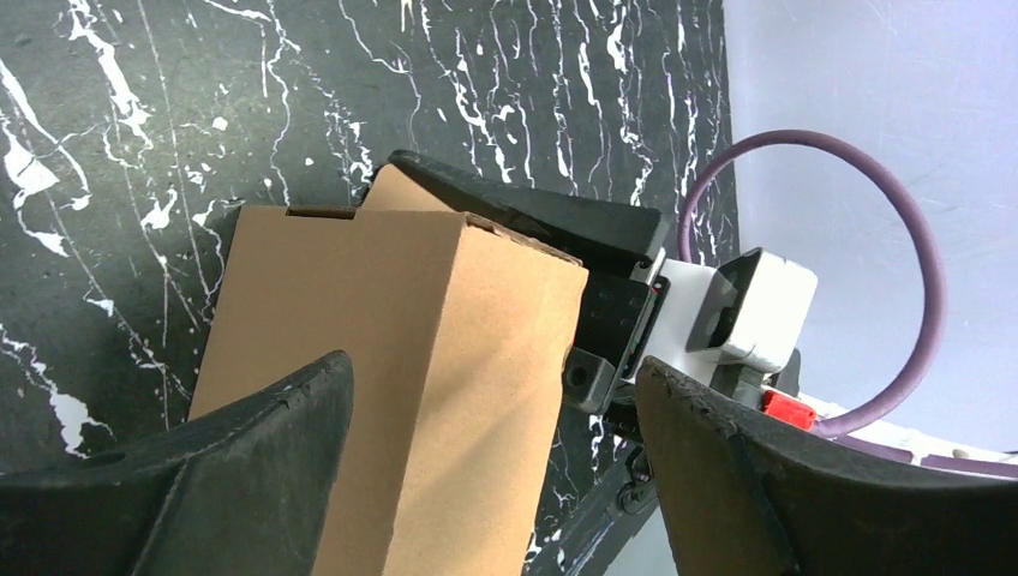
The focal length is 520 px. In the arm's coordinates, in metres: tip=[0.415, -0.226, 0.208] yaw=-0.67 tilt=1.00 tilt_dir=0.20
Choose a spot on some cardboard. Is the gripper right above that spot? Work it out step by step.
Cardboard: pixel (425, 291)
Spot straight below the gripper: (246, 280)
Offset right in the image ≈ -0.007 m, ignoring height (the point only appears right of the landing spot because of the viewpoint)
Offset up in the image ≈ 0.016 m, ignoring height (the point only appears below the landing spot because of the viewpoint)
Image right, in the arm's axes = (cos(yaw), sin(yaw)) = (cos(-0.67), sin(-0.67)) = (0.784, -0.621)
Image up, in the arm's axes = (-sin(yaw), cos(yaw)) = (0.621, 0.784)
Move = offset right · image right + offset up · image up = -0.007 · (0.784, -0.621) + 0.016 · (0.621, 0.784) = (0.004, 0.017) m
Goal = tip + move = (0.415, -0.226) + (0.004, 0.017) = (0.419, -0.209) m
Distance to move = √(0.004² + 0.017²) = 0.017 m
Lined up (within 0.02 m)? 0.017 < 0.02, so yes
